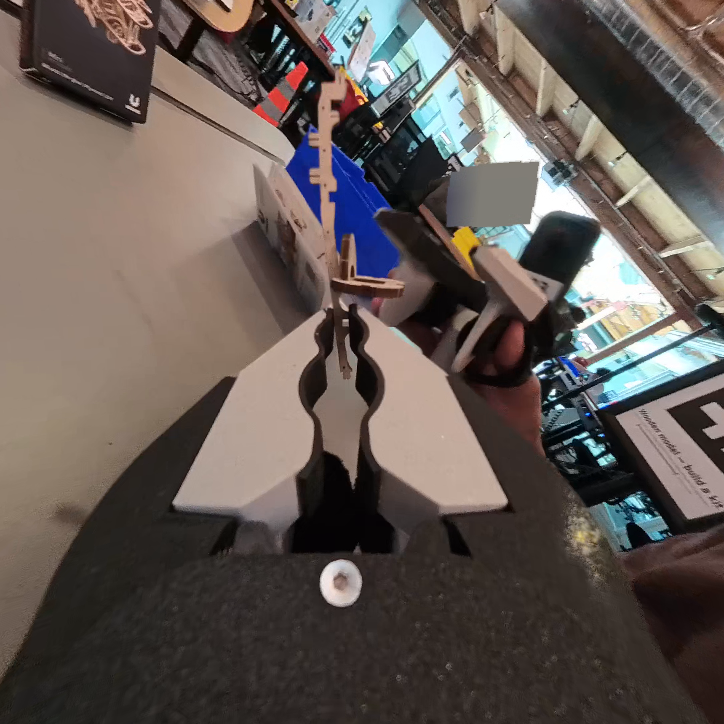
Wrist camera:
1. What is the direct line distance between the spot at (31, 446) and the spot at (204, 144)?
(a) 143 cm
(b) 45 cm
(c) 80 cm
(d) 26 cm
b
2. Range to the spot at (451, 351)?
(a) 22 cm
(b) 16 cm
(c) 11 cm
a
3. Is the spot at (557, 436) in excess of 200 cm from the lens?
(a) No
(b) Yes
b
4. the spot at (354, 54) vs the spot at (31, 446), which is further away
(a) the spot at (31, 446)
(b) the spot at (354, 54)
b
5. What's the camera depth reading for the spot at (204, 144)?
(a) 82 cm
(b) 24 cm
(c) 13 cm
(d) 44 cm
d
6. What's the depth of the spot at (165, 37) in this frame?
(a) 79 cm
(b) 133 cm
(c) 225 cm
c
